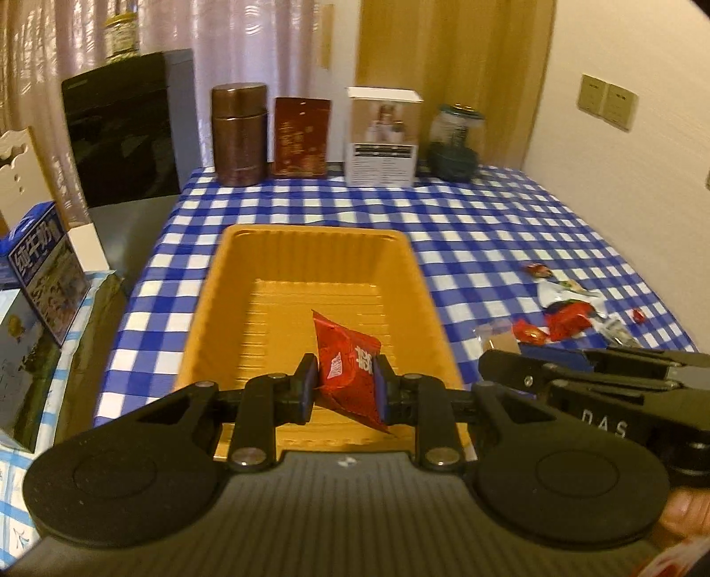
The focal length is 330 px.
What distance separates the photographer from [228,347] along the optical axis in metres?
0.29

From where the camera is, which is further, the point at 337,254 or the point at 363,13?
the point at 363,13

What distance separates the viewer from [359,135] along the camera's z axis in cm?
57.1

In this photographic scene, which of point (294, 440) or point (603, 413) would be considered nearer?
point (603, 413)

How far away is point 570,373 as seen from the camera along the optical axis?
114 mm

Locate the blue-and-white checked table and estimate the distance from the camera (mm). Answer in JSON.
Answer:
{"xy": [488, 231], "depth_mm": 544}

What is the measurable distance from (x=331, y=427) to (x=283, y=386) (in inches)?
7.41

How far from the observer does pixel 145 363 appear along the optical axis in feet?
0.95

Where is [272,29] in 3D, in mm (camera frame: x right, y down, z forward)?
(-312, -1084, 1101)

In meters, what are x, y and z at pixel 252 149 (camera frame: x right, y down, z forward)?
(-0.175, -0.247, 0.577)

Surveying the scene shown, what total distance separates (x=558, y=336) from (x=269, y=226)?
0.38 metres

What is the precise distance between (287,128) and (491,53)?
531 millimetres

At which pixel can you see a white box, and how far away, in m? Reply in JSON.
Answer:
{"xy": [384, 138], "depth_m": 0.575}

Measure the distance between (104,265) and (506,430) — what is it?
114.5cm

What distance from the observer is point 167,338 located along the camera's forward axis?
12.54 inches

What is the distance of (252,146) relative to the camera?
1.883 ft

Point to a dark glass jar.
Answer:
(455,142)

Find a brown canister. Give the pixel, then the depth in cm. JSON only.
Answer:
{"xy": [240, 133], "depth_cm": 54.8}

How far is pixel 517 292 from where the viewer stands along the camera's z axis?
42.2 cm

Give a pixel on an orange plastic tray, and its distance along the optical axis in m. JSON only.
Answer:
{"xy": [306, 249], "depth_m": 0.390}

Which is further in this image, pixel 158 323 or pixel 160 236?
pixel 160 236

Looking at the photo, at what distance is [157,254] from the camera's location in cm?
42.3

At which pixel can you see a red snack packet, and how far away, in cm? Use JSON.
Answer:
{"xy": [351, 364], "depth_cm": 13.0}
